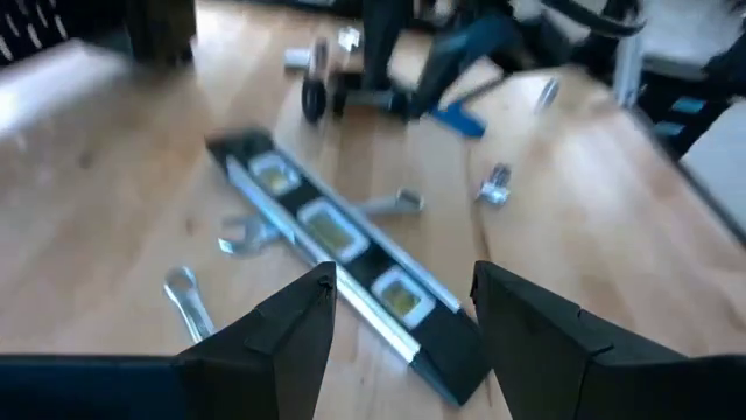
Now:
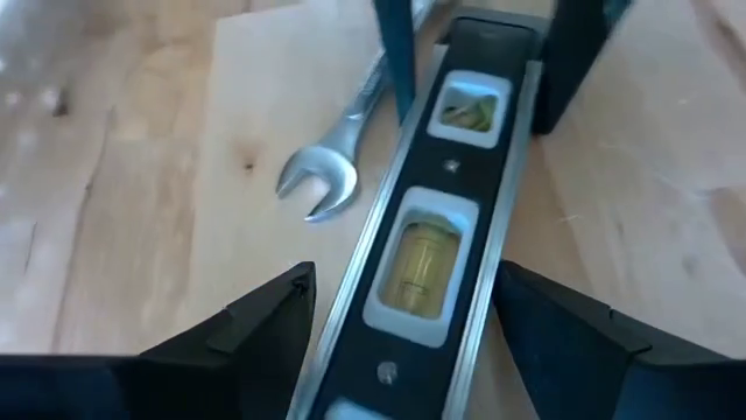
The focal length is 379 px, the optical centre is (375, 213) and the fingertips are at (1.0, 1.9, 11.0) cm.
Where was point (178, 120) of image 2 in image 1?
[157, 192]
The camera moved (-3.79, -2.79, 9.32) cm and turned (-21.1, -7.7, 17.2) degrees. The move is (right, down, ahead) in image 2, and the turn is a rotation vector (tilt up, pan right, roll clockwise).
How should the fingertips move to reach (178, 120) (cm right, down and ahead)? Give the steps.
Same point in image 1: (157, 192)
Lens distortion: small, but the parallax is too slight for a reliable depth
Depth by eye ≈ 16.1 cm
Right of the camera = (x - centre x) · depth / focal length = (178 - 375) · 16.1 / 379 = -8.4 cm
Down from the camera = (y - centre y) · depth / focal length = (120 - 213) · 16.1 / 379 = -4.0 cm
Offset = (right, down, depth) - fingertips = (-8.4, -4.0, 16.1) - (1.0, 1.9, 11.0) = (-9.4, -5.9, 5.1) cm
Between the fingers? no
